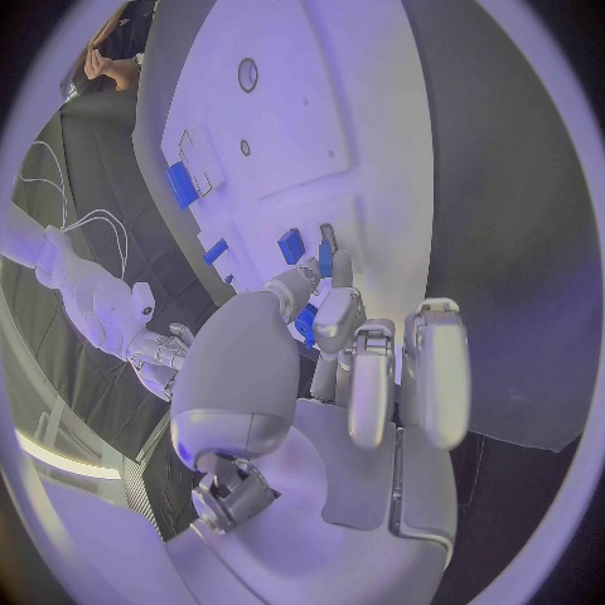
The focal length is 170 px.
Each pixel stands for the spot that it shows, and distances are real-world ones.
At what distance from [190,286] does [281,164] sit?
1257mm

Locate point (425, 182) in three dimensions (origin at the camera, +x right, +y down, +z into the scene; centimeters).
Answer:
(7.0, -5.8, 7.4)

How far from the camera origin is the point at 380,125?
7.0 cm

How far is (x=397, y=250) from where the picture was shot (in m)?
0.11

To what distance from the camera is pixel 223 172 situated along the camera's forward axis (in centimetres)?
16.2

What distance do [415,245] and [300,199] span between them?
0.09 m

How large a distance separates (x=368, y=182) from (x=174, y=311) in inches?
51.89

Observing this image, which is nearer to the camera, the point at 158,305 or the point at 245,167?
the point at 245,167

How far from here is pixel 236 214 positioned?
198 millimetres

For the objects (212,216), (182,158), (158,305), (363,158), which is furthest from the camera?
(158,305)

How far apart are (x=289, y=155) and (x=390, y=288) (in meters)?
0.12

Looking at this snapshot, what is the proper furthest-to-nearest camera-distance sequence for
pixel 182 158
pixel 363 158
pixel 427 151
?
pixel 182 158
pixel 363 158
pixel 427 151

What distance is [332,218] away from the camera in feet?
0.40

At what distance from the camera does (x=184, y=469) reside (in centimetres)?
65.7

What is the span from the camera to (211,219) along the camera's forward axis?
249 millimetres

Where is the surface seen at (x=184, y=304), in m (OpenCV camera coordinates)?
(-0.875, -0.009, 1.055)

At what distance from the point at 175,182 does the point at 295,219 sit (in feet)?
0.71

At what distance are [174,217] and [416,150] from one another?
58.9 centimetres

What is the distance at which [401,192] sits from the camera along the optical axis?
0.283 feet

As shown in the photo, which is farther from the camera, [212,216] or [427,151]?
[212,216]

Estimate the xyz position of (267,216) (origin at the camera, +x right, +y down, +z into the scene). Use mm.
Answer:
(-39, -75, 166)

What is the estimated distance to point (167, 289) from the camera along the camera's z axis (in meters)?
0.91

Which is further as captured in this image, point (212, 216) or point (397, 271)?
point (212, 216)
